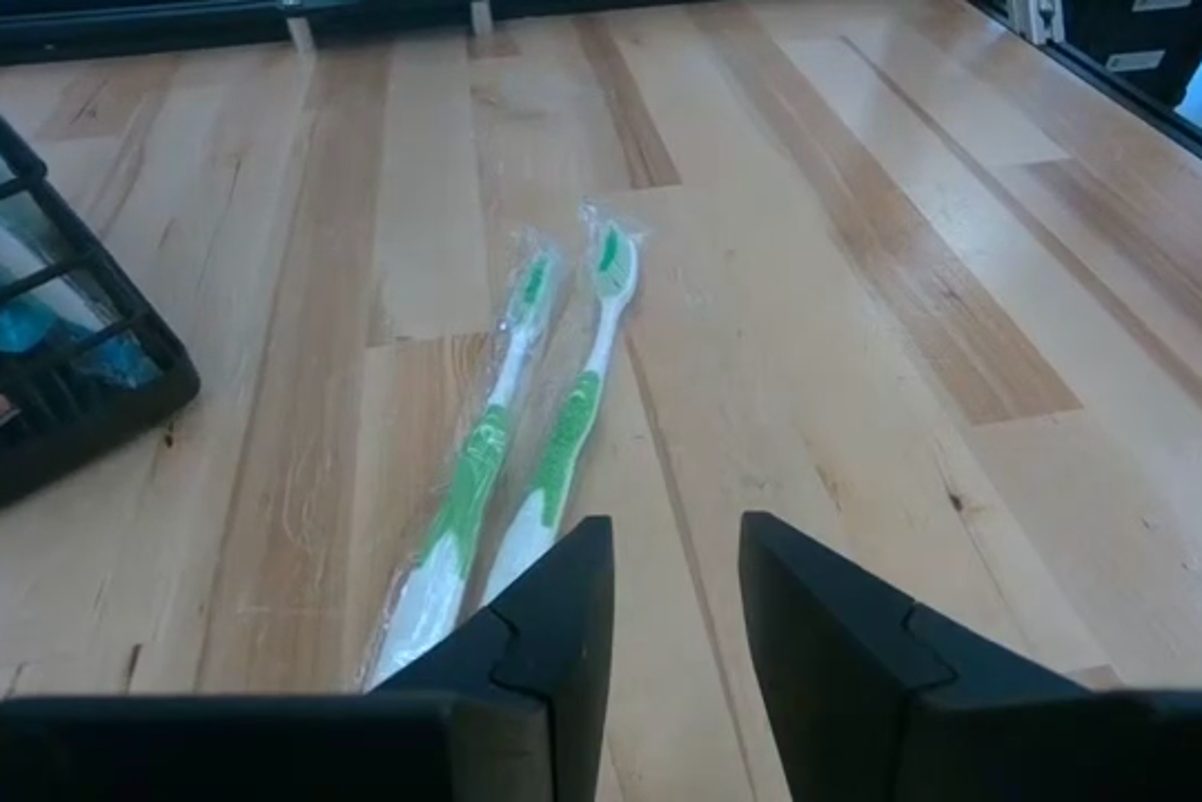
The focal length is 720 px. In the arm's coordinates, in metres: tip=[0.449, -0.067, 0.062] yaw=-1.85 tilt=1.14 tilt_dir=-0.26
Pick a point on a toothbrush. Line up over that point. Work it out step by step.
Toothbrush: at (530, 533)
Spot straight below the gripper: (675, 721)
Offset right in the image ≈ -0.034 m
Offset up in the image ≈ 0.042 m
Image right, in the arm's axes = (cos(yaw), sin(yaw)) = (cos(-1.85), sin(-1.85)) = (-0.276, -0.961)
Image up, in the arm's axes = (-sin(yaw), cos(yaw)) = (0.961, -0.276)
Move = offset right * image right + offset up * image up = -0.034 * (-0.276, -0.961) + 0.042 * (0.961, -0.276) = (0.050, 0.021) m
Goal = tip + move = (0.449, -0.067) + (0.050, 0.021) = (0.499, -0.046) m
Length of the move = sqrt(0.050^2 + 0.021^2) = 0.054 m
Lined up before moving (within 0.02 m)? 0.054 >= 0.02, so no
